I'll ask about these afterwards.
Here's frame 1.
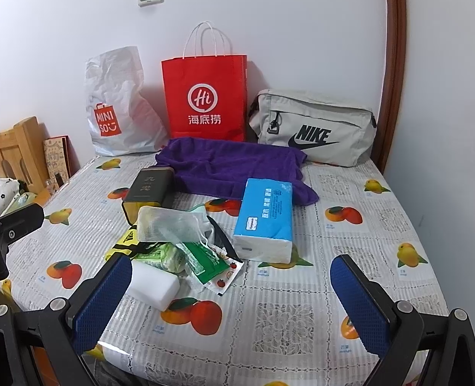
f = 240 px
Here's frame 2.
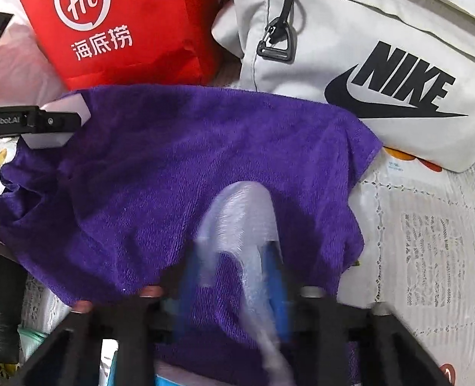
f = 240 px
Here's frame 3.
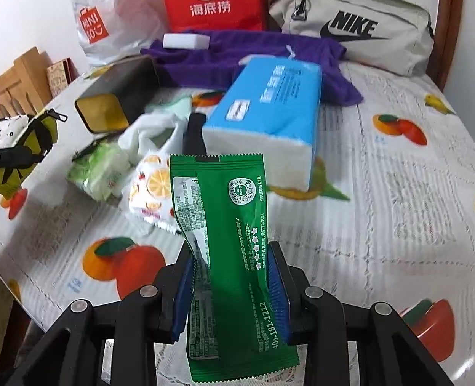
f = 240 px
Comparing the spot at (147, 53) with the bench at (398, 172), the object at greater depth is the spot at (147, 53).
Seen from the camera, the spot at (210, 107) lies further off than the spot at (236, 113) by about 11 cm.
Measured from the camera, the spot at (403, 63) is 33 cm away.
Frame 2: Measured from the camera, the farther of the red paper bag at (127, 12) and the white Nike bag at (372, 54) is the red paper bag.
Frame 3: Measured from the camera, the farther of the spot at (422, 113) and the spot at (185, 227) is the spot at (422, 113).
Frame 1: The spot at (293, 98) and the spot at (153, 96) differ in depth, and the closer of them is the spot at (293, 98).
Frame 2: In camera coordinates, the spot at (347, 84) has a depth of 16 cm.
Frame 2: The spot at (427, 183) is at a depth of 17 cm.
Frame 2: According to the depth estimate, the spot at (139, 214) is 18 cm from the camera.
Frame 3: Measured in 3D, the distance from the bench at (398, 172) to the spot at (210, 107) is 24 cm.
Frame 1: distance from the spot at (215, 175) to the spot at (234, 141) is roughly 17 cm
